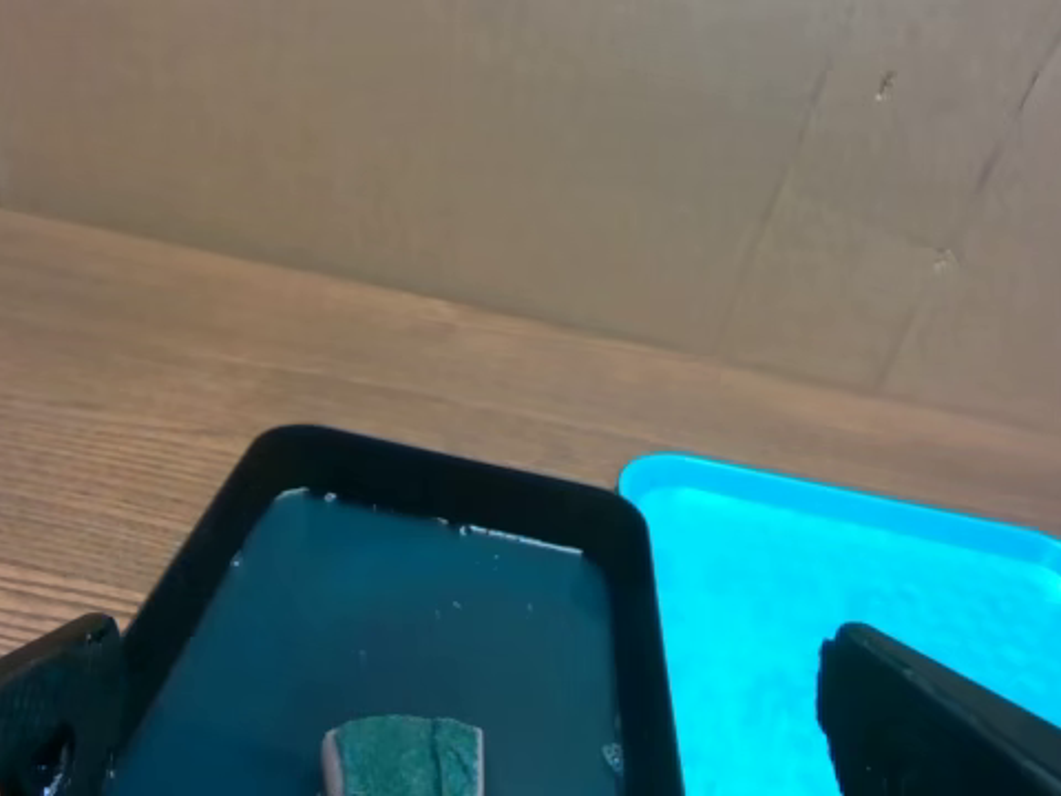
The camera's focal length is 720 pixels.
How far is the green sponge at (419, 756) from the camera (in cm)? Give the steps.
Real size ≈ 5.1 cm
Edge pixels: (321, 756), (482, 756)
Apparent size = 482 - 321 = 161 px
Depth = focal length × real size / apparent size = 720 × 5.1 / 161 = 22.8 cm
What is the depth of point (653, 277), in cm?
59.2
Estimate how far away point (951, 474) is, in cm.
51.9
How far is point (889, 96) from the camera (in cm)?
51.0
